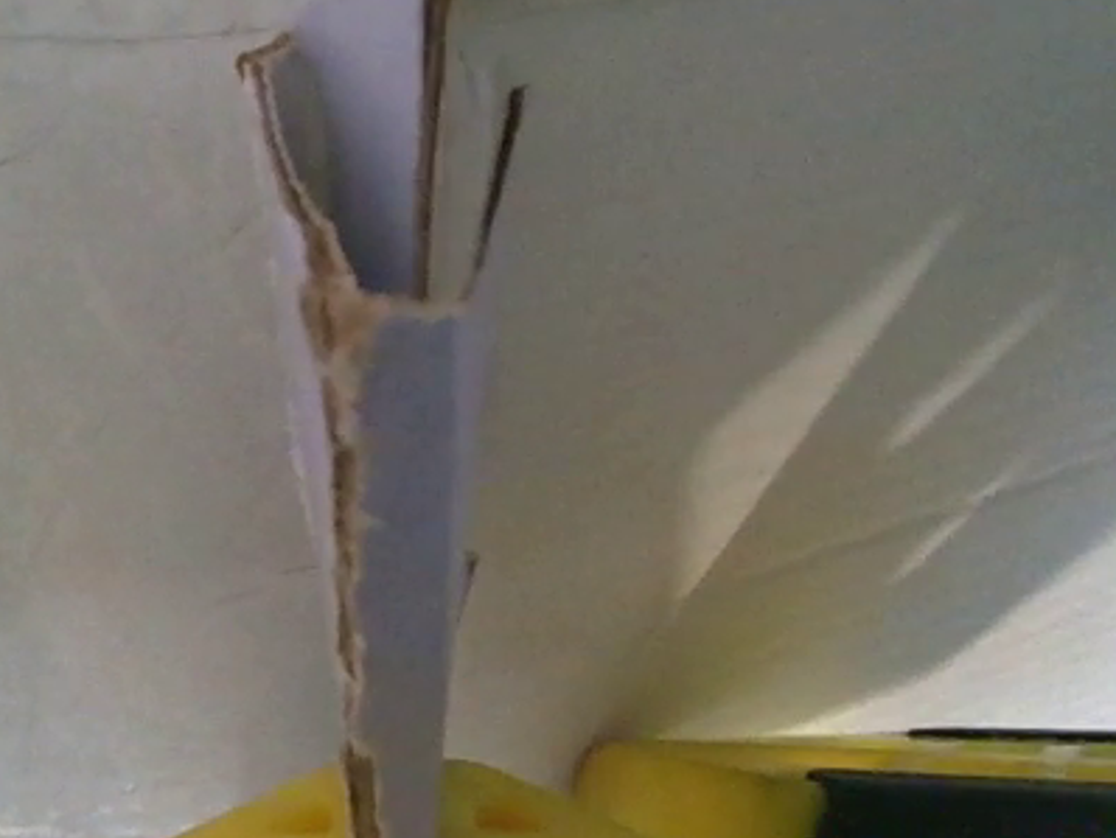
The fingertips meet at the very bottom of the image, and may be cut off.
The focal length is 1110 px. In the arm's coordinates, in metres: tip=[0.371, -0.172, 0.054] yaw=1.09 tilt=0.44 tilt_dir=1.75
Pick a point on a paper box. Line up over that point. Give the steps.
Paper box: at (794, 276)
Where the gripper would land: (301, 676)
Error right in the picture: about 0.061 m
Error up in the picture: about 0.043 m
Picture right, in the arm's axes = (cos(yaw), sin(yaw)) = (cos(1.09), sin(1.09)) = (0.462, 0.887)
Picture up, in the arm's axes = (-sin(yaw), cos(yaw)) = (-0.887, 0.462)
Move = error right * picture right + error up * picture up = 0.061 * (0.462, 0.887) + 0.043 * (-0.887, 0.462) = (-0.010, 0.074) m
New position = tip + move = (0.371, -0.172) + (-0.010, 0.074) = (0.361, -0.098) m
Length of the move = sqrt((-0.010)^2 + 0.074^2) = 0.075 m
Lined up before moving (within 0.02 m)? 0.075 >= 0.02, so no
